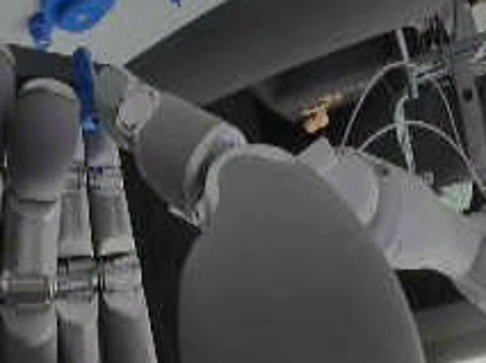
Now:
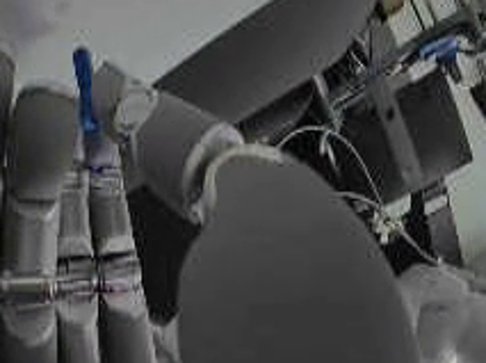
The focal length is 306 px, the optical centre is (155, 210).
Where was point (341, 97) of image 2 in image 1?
[419, 67]
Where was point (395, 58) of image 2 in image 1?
[480, 41]
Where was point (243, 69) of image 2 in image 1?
out of view
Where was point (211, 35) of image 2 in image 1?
out of view
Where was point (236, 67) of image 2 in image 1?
out of view
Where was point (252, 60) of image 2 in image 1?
out of view
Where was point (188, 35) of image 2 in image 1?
out of view
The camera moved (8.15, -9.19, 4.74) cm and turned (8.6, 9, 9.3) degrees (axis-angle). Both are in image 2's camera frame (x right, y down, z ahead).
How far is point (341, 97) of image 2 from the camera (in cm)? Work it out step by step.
Match in image 1: (419, 67)
Lens distortion: too large to triangulate
Estimated depth ≈ 98.0 cm
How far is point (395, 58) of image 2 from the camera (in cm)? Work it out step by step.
Match in image 1: (480, 41)
Lens distortion: too large to triangulate
Estimated depth ≈ 79.0 cm
